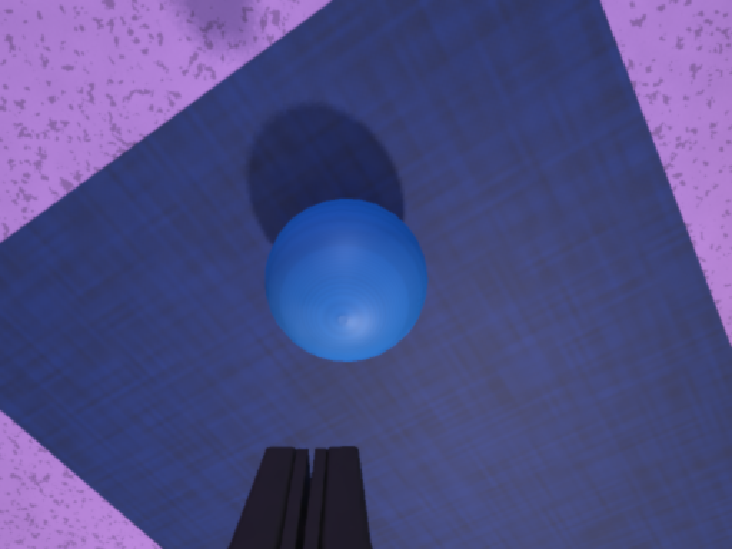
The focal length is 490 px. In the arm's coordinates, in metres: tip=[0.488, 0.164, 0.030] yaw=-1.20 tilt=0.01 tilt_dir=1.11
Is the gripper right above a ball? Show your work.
Ball: pixel (346, 279)
Spot straight below the gripper: (335, 329)
Offset right in the picture ≈ 0.004 m
Offset up in the picture ≈ 0.016 m
Picture right, in the arm's axes = (cos(yaw), sin(yaw)) = (cos(-1.20), sin(-1.20)) = (0.362, -0.932)
Picture up, in the arm's axes = (-sin(yaw), cos(yaw)) = (0.932, 0.362)
Move = offset right × picture right + offset up × picture up = 0.004 × (0.362, -0.932) + 0.016 × (0.932, 0.362) = (0.016, 0.002) m
Target = tip + move = (0.488, 0.164) + (0.016, 0.002) = (0.504, 0.166) m
Length of the move = √(0.016² + 0.002²) = 0.016 m
Lined up (within 0.02 m)? 0.016 < 0.02, so yes
